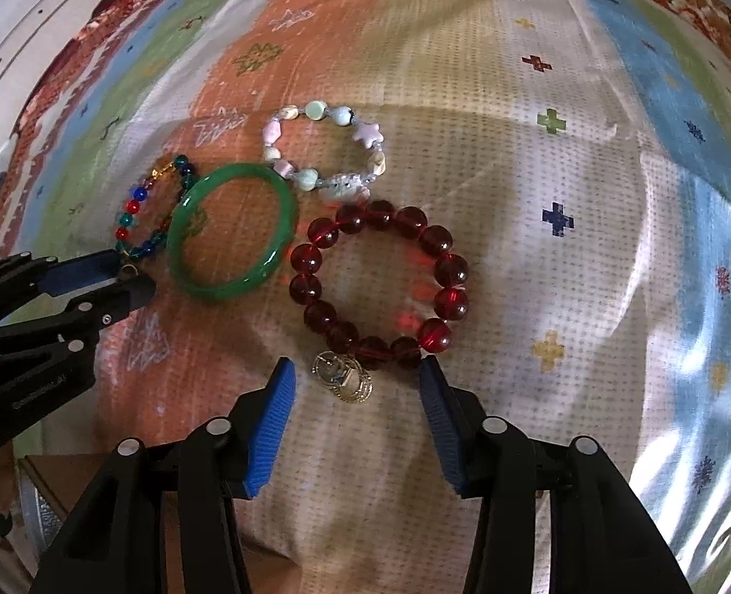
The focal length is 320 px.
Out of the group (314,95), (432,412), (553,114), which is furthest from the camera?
(314,95)

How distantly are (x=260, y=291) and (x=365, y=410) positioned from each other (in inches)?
2.66

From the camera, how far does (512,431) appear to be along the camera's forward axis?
2.89 inches

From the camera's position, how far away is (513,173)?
12.4 cm

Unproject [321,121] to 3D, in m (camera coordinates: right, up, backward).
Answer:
(-0.023, 0.090, -0.146)

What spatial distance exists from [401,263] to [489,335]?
0.04 m

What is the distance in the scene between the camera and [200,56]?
0.614 feet

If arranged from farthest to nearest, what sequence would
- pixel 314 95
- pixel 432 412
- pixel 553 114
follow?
pixel 314 95 > pixel 553 114 > pixel 432 412

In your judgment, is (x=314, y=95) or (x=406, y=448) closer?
(x=406, y=448)

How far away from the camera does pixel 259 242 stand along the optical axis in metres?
0.14

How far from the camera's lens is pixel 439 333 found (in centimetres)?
11.6

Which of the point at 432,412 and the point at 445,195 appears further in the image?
the point at 445,195

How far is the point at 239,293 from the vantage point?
13.5 cm

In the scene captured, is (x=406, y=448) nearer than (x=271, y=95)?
Yes

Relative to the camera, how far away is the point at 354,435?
0.383ft

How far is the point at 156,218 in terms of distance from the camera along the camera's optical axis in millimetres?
154

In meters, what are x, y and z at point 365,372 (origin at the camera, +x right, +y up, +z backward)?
(0.000, -0.029, -0.121)

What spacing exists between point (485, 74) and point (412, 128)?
0.201 ft

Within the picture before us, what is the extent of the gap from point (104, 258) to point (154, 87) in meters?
0.17

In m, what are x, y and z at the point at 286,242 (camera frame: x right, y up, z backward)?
(-0.035, 0.024, -0.136)

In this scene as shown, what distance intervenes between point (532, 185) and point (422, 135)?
0.06 m

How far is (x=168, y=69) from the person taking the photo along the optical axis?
0.627 feet

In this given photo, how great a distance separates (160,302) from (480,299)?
15.4cm
